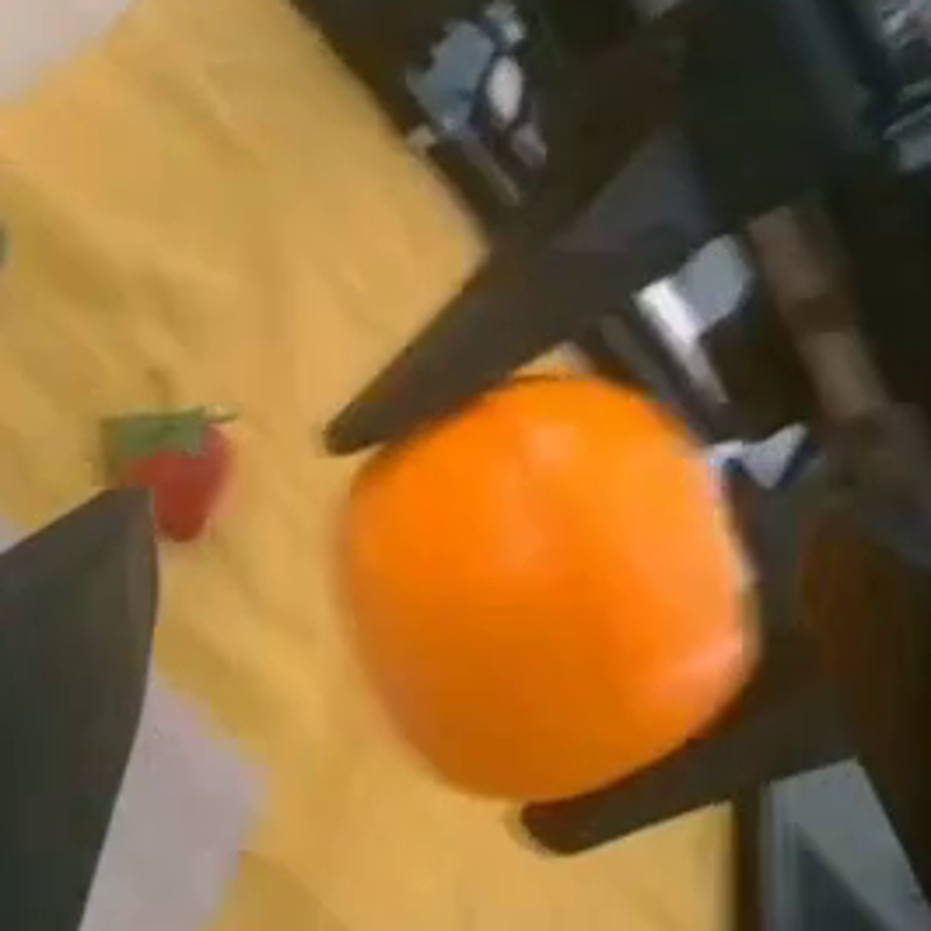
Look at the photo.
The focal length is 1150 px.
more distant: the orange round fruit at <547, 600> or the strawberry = strawberry
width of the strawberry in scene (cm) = 3
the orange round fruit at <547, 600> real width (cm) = 5
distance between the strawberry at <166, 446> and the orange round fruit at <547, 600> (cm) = 20
